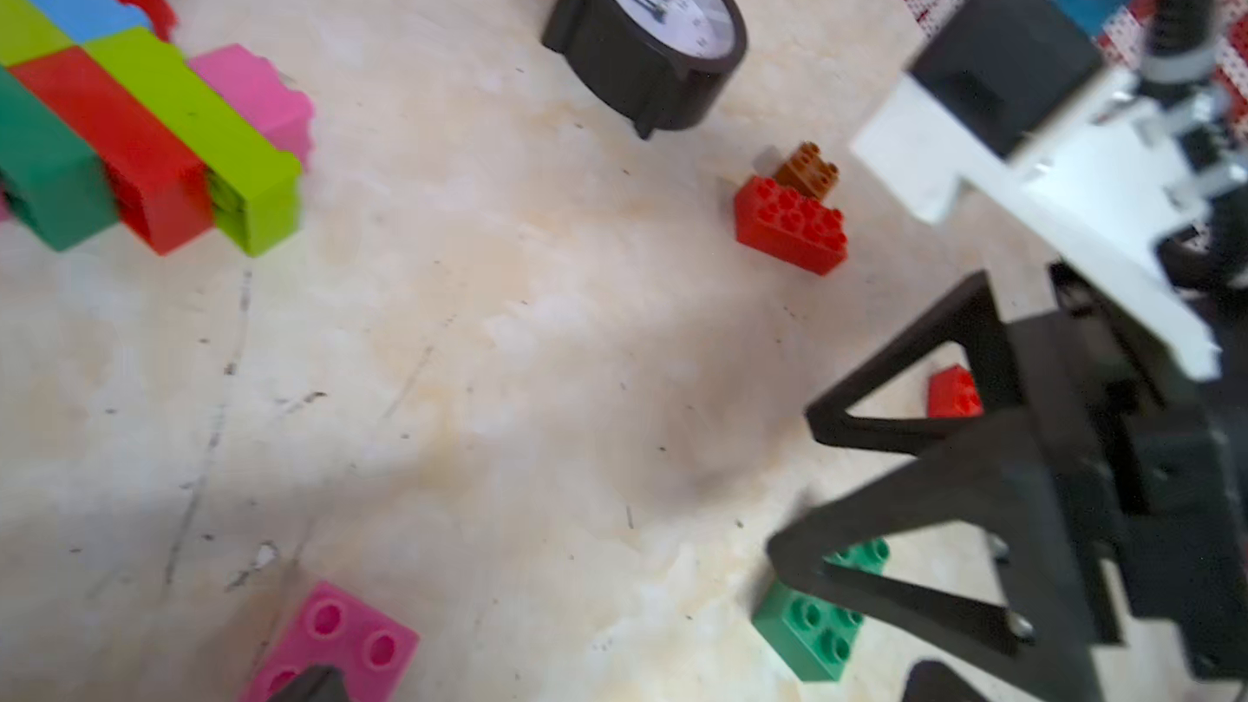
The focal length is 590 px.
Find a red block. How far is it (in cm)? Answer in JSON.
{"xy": [788, 226], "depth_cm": 31.7}
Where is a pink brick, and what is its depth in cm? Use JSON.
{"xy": [343, 634], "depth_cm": 15.5}
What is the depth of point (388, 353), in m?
0.211
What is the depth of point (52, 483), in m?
0.155
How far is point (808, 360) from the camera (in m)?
0.312
